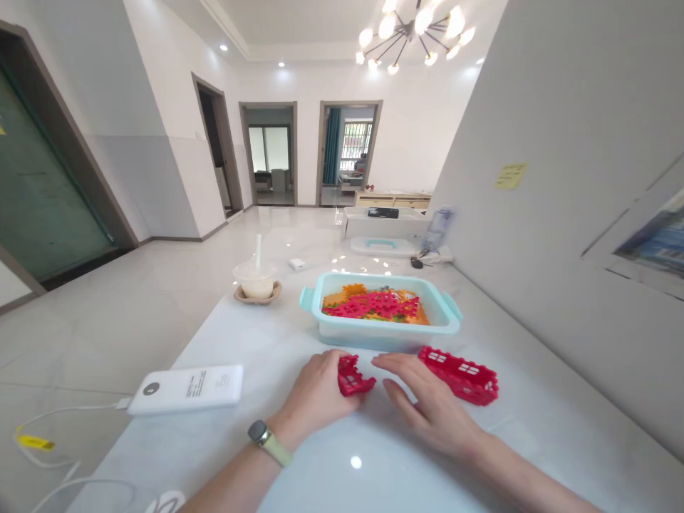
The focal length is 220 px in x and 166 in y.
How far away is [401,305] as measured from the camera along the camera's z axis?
0.453 m

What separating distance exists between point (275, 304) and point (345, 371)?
253 mm

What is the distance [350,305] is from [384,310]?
0.208ft

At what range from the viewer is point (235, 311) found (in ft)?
1.629

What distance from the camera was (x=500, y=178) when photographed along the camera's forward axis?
0.653 meters

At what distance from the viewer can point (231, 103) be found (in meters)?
2.710

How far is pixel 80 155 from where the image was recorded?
1499 mm

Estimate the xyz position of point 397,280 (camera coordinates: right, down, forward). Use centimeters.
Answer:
(12.5, 7.4, 53.9)

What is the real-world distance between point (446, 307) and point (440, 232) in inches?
21.13

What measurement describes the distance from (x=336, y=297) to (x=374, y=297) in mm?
87

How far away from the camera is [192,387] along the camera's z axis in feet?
0.991

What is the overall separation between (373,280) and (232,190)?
3.952m

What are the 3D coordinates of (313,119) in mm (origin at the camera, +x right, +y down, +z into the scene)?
(-437, -2679, 3220)

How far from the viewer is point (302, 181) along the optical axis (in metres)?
3.862

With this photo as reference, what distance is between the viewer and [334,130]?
605.5 centimetres

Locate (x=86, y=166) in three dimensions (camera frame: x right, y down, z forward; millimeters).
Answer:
(-2196, -1030, 1552)

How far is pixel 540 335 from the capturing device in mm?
533
